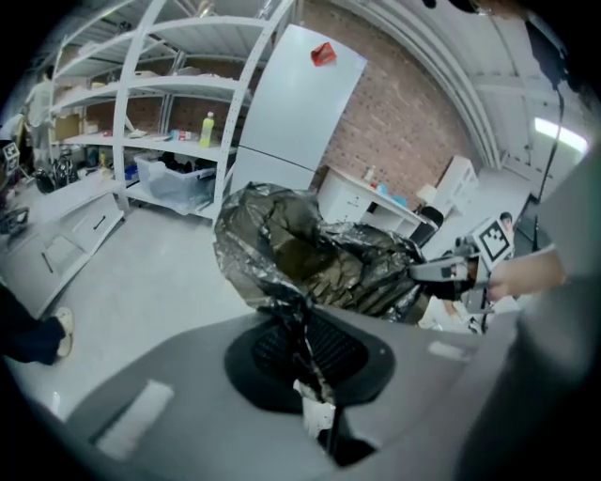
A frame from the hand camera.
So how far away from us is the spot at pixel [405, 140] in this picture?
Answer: 1.35 m.
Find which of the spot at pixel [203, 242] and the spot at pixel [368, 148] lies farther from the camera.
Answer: The spot at pixel [368, 148].
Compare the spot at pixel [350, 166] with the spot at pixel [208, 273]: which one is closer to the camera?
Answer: The spot at pixel [208, 273].
